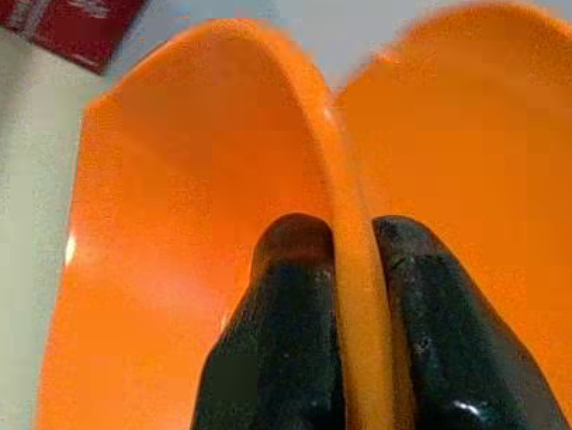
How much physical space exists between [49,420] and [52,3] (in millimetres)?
664

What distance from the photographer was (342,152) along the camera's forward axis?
0.079m

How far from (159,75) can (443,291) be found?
10.6cm

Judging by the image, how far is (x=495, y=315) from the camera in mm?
67

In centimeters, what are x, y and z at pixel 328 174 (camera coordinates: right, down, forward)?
(0.6, -0.5, 7.7)

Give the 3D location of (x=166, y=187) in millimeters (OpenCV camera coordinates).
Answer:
(-39, -9, 185)

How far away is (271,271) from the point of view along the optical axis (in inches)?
2.77

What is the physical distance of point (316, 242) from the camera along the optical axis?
0.076 m

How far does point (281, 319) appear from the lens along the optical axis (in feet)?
0.209

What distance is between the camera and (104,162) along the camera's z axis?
189mm

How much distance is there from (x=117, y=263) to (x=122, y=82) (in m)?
0.066

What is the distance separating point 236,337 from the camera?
65 millimetres

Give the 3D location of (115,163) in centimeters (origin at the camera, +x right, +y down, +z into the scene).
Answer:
(-5.6, -1.7, 18.8)

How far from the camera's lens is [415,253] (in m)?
0.074

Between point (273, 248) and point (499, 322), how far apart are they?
0.097 feet

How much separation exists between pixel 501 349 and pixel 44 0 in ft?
2.609

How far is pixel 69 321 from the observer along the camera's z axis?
0.661ft
